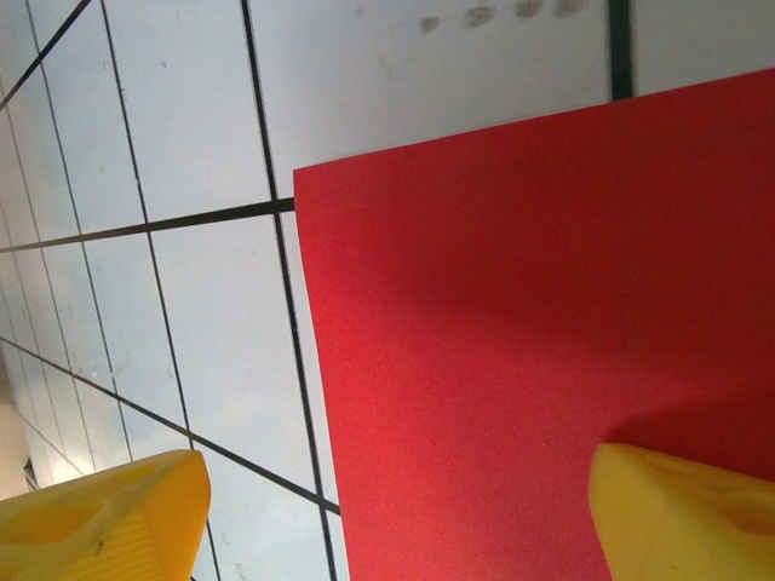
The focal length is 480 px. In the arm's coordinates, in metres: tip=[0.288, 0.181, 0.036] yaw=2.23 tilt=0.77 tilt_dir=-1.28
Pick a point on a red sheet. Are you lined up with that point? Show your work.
Red sheet: at (539, 289)
Where the gripper would land if lowered vertically: (472, 424)
Error right in the image ≈ 0.016 m
Error up in the image ≈ 0.034 m
Image right, in the arm's axes = (cos(yaw), sin(yaw)) = (cos(2.23), sin(2.23)) = (-0.612, 0.790)
Image up, in the arm's axes = (-sin(yaw), cos(yaw)) = (-0.790, -0.612)
Move = error right × image right + error up × image up = 0.016 × (-0.612, 0.790) + 0.034 × (-0.790, -0.612) = (-0.037, -0.008) m
Goal = tip + move = (0.288, 0.181) + (-0.037, -0.008) = (0.251, 0.173) m
Length of the move = √((-0.037)² + (-0.008)²) = 0.038 m
Lined up (within 0.02 m)? 0.038 ≥ 0.02, so no
